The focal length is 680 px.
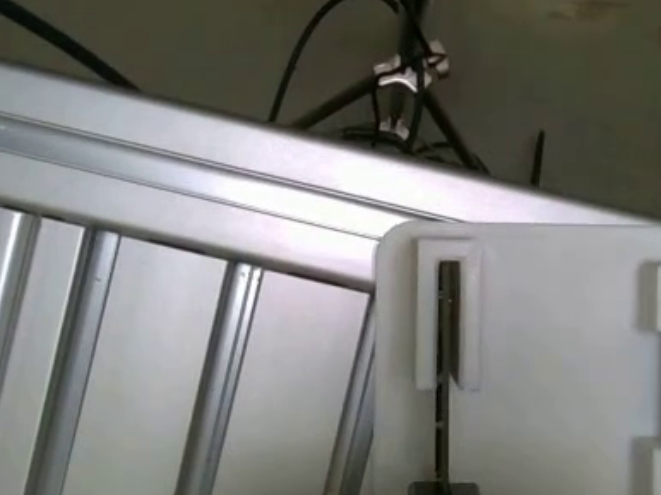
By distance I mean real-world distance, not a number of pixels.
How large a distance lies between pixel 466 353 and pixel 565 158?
3.106ft

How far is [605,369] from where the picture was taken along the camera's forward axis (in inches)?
6.88

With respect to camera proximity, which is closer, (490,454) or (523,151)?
(490,454)

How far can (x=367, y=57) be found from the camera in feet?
3.45

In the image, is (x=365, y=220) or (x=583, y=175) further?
(x=583, y=175)

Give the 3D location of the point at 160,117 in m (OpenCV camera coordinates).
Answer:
(-0.046, -0.036, 0.191)

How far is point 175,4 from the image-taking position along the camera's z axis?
3.510 ft

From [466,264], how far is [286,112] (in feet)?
3.05

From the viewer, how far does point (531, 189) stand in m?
0.19

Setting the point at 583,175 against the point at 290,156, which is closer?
the point at 290,156

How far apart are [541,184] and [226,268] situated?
91.3 cm

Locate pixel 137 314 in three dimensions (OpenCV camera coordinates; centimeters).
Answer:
(-5.2, 1.8, 19.0)

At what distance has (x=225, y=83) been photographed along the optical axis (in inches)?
41.64

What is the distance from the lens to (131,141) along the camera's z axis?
0.627 feet

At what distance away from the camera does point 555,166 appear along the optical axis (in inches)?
40.34

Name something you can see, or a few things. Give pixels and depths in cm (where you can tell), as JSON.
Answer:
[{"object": "ribbed metal desk", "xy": [53, 399], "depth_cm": 19.0}, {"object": "ram", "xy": [446, 348], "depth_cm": 15.9}, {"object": "stand", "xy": [423, 40]}]

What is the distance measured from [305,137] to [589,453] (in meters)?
0.12

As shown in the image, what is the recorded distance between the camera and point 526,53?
1.04 m
